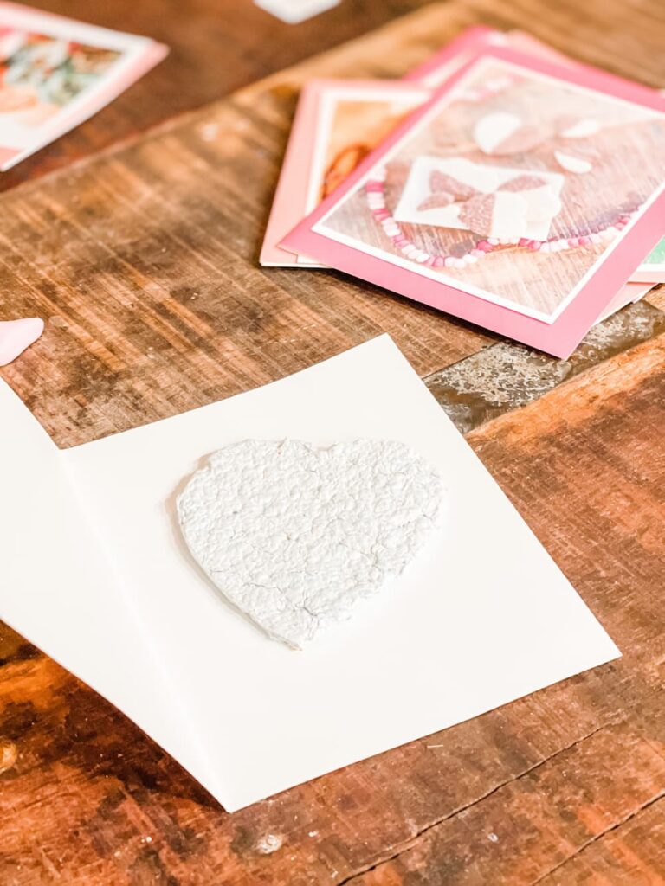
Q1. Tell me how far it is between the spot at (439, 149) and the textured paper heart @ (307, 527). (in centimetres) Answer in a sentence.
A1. Taking depth into account, the spot at (439, 149) and the textured paper heart @ (307, 527) are 16.5 cm apart.

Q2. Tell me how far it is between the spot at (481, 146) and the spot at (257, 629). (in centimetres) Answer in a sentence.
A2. Taking depth into account, the spot at (481, 146) and the spot at (257, 629) are 20.1 cm apart.

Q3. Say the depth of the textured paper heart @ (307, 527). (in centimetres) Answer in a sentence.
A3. The textured paper heart @ (307, 527) sits 40.8 cm from the camera.

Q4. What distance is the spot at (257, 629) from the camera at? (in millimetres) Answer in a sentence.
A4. The spot at (257, 629) is at a depth of 396 mm.

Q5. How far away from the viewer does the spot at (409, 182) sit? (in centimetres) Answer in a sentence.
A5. The spot at (409, 182) is at a depth of 49.2 cm.

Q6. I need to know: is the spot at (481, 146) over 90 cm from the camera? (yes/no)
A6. no

